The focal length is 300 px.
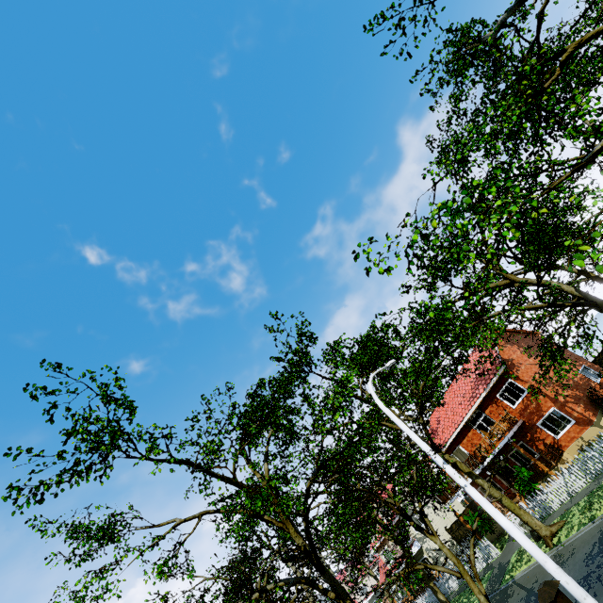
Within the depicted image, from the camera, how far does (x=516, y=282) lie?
53.6 ft

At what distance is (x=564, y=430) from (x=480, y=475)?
28.5 feet

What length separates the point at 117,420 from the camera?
976cm

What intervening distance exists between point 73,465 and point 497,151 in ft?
50.1

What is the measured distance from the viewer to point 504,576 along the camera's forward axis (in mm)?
17422

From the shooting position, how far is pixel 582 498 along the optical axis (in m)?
15.5

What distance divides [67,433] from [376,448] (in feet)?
36.3

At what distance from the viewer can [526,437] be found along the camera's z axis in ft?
76.1

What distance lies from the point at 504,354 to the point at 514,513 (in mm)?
12611

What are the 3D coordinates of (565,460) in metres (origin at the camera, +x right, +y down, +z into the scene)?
(18.22, 10.94, 20.78)

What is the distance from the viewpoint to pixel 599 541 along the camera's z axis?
37.6 ft

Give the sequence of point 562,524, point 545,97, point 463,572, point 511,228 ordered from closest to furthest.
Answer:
point 511,228 → point 545,97 → point 463,572 → point 562,524

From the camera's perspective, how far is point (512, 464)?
24344 millimetres

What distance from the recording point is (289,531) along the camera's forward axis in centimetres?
1452

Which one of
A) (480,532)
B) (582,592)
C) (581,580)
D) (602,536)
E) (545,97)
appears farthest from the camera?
(480,532)

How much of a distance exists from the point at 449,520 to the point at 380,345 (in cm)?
2723

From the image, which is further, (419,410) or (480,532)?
(480,532)

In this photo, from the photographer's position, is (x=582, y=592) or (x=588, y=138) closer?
(x=582, y=592)

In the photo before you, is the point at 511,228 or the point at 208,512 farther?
the point at 208,512

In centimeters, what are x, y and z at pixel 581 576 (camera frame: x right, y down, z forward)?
(1002, 981, 1077)

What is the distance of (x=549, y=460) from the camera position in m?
20.6

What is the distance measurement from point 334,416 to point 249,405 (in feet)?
20.9

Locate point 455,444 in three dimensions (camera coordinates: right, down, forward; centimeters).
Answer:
(1425, 1320, 2789)
